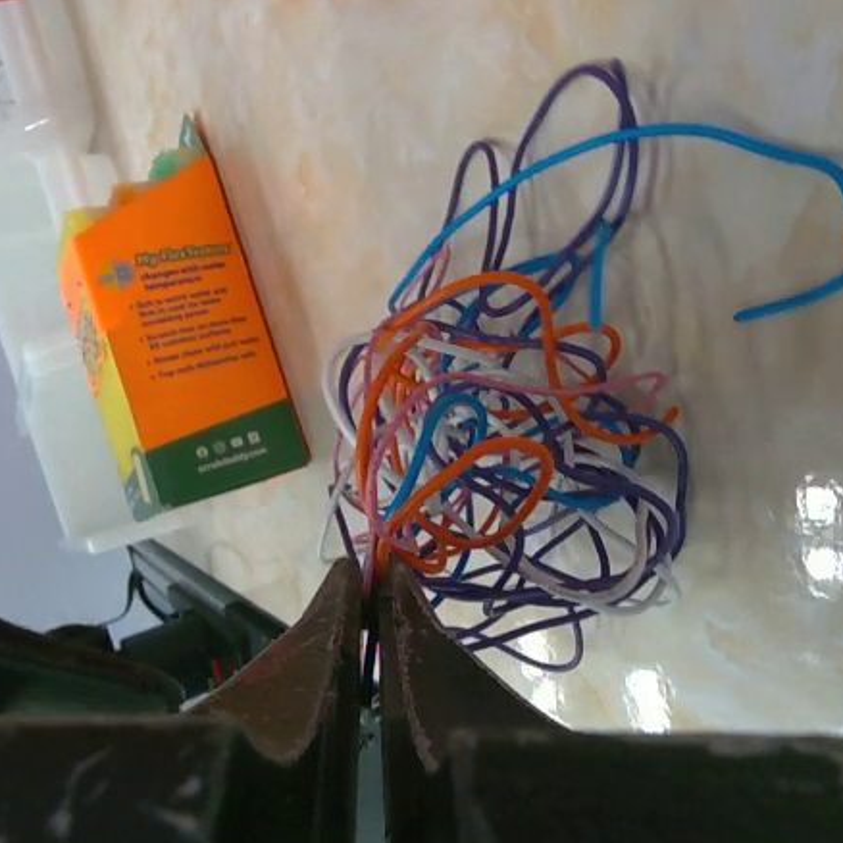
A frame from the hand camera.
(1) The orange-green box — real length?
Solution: The estimated length of the orange-green box is 12.4 cm.
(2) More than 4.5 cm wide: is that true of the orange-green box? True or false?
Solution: True
